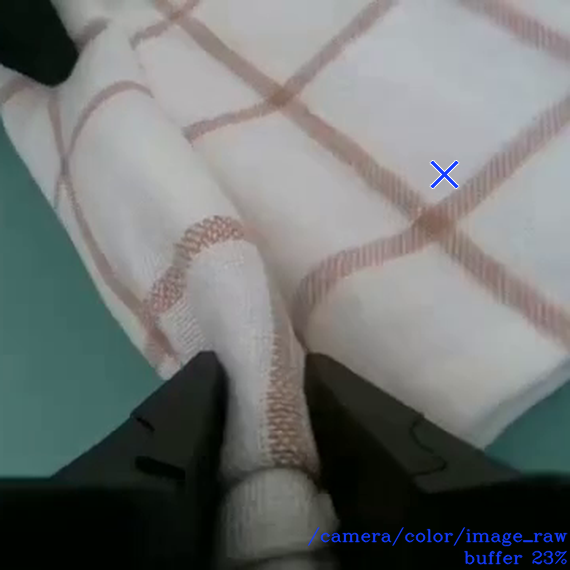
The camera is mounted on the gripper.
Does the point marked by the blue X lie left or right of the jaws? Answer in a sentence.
For the point marked by the blue X, it's right.
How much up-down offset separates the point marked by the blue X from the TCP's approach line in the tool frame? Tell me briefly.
About 37 mm up.
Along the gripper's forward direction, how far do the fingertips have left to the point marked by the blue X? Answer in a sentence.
That'd be 37 mm.
